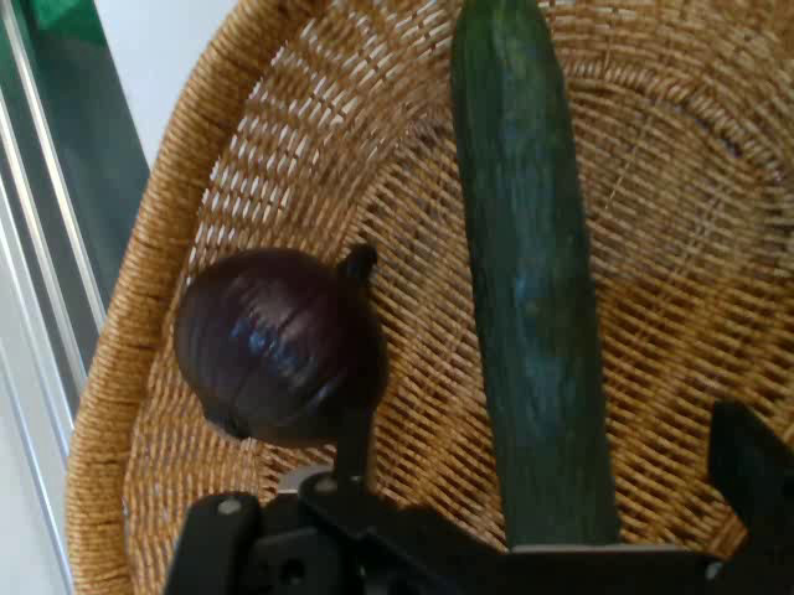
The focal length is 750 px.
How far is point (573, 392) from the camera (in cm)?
23.0
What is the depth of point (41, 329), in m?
0.463
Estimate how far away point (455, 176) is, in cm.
29.0
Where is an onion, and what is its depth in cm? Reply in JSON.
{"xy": [279, 343], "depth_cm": 24.9}
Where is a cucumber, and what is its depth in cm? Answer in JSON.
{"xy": [514, 130], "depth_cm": 23.4}
